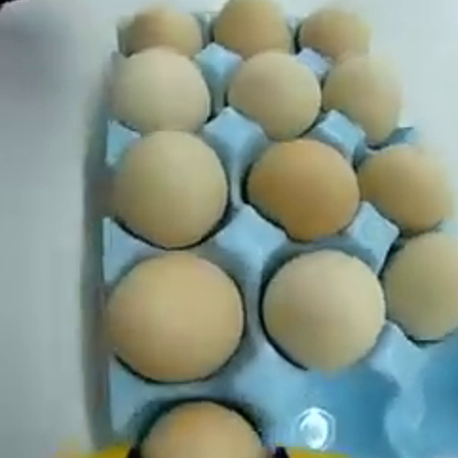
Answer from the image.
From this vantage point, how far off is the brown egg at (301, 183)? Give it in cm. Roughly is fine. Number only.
13

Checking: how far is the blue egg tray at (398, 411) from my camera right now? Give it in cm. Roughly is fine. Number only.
13

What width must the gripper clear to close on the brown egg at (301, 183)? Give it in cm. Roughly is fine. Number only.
4

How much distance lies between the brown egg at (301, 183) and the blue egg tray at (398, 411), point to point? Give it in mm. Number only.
91

